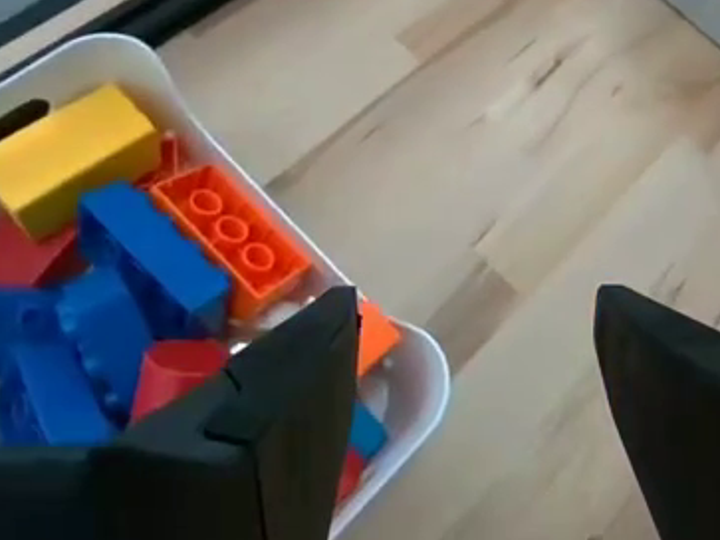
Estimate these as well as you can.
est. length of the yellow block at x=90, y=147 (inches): 2.4
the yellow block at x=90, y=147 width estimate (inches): 1.3
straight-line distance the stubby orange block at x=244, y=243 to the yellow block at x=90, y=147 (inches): 2.7
